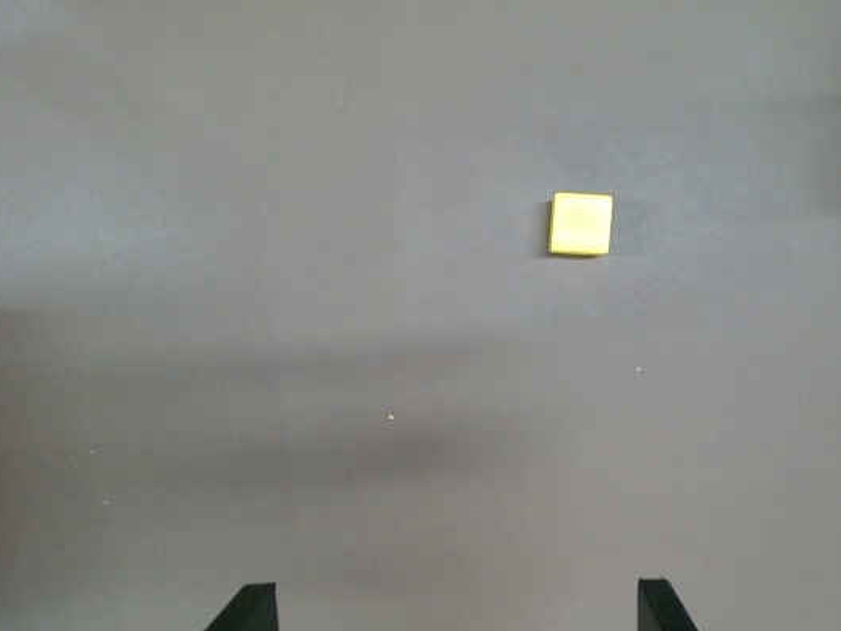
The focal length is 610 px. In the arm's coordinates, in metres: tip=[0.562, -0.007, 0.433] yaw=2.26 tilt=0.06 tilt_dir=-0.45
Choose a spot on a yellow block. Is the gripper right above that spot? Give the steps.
Yellow block: at (580, 215)
Going straight down, the gripper lands at: (508, 367)
Error right in the image ≈ 0.066 m
Error up in the image ≈ 0.138 m
Image right, in the arm's axes = (cos(yaw), sin(yaw)) = (cos(2.26), sin(2.26)) = (-0.636, 0.772)
Image up, in the arm's axes = (-sin(yaw), cos(yaw)) = (-0.772, -0.636)
Move = error right * image right + error up * image up = 0.066 * (-0.636, 0.772) + 0.138 * (-0.772, -0.636) = (-0.149, -0.037) m
New position = tip + move = (0.562, -0.007) + (-0.149, -0.037) = (0.413, -0.044) m
Distance to move = sqrt((-0.149)^2 + (-0.037)^2) = 0.154 m
Lined up (within 0.02 m)? 0.154 >= 0.02, so no
